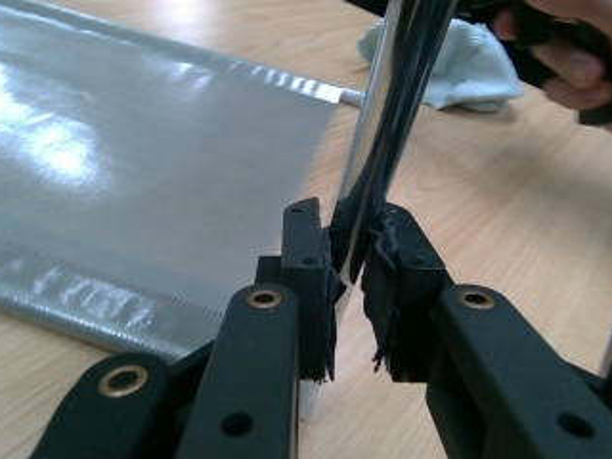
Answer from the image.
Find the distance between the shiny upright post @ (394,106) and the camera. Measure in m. 0.080
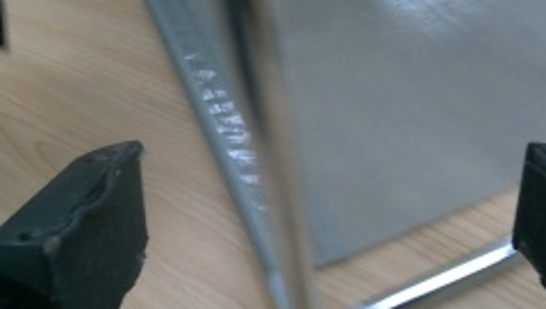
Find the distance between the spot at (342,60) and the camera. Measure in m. 0.287
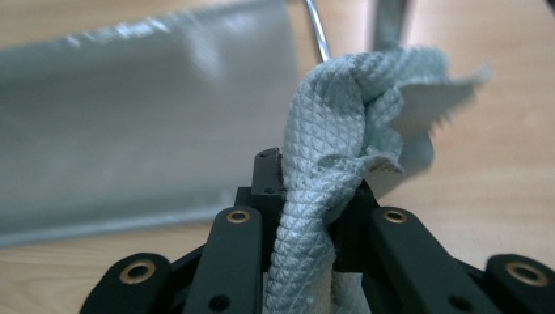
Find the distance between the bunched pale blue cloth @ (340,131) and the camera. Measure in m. 0.080
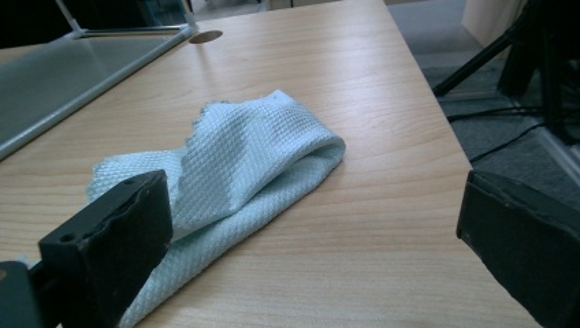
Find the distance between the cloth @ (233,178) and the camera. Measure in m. 0.161
